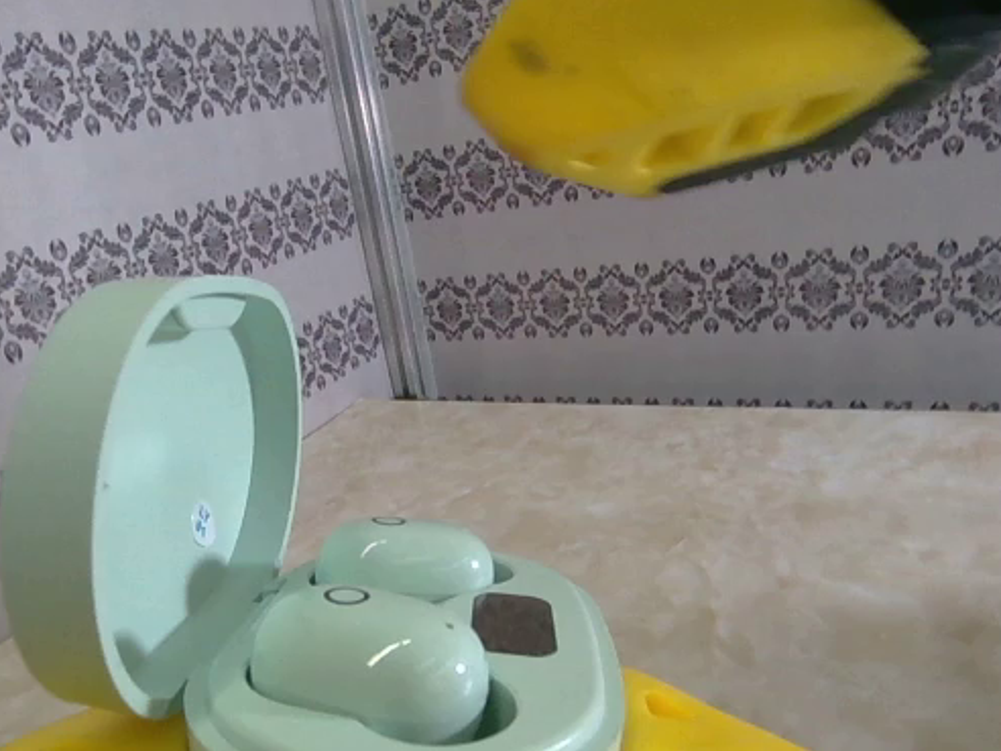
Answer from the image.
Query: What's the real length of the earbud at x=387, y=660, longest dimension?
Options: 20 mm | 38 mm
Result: 20 mm
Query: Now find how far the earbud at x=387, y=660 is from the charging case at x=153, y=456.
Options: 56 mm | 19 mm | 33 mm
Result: 33 mm
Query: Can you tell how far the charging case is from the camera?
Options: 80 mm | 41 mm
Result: 80 mm
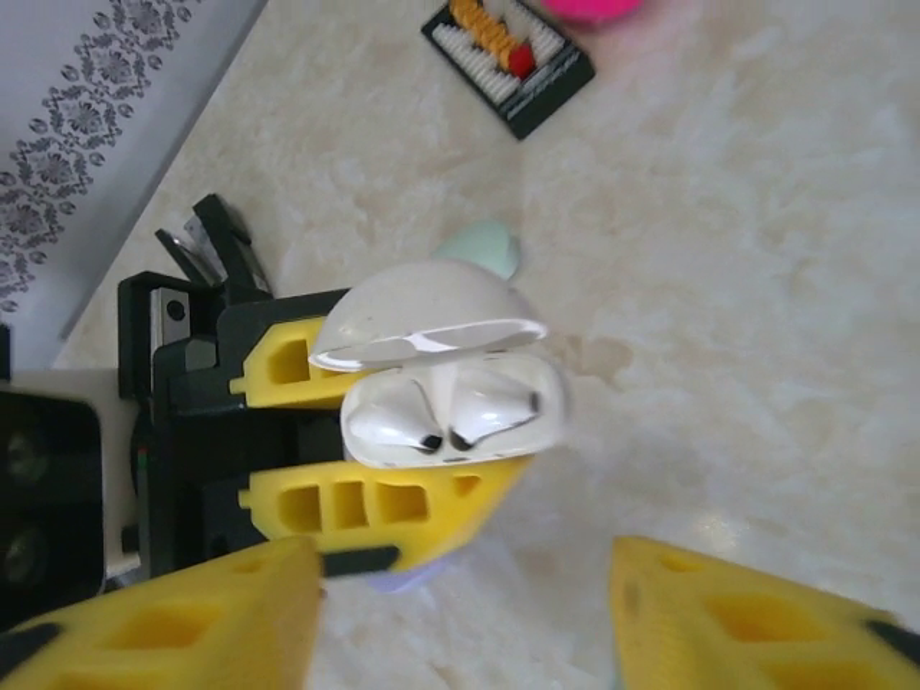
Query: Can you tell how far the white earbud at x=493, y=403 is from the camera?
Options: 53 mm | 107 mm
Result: 107 mm
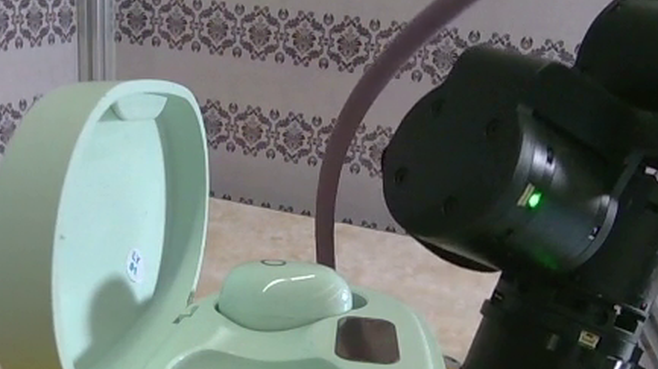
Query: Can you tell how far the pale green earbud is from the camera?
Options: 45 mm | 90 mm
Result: 90 mm
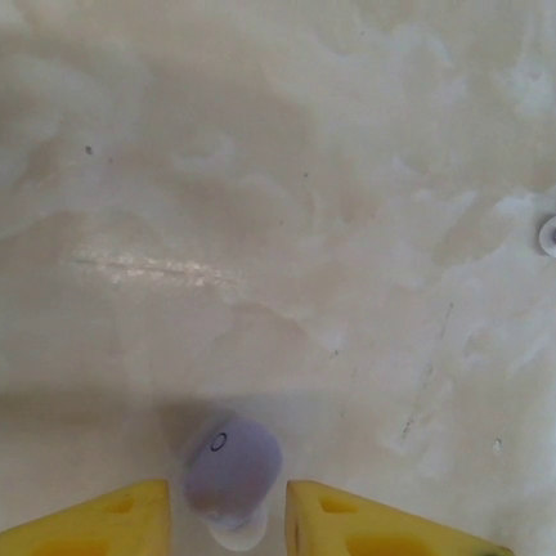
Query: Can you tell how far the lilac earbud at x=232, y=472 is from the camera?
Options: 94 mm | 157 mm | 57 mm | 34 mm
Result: 94 mm
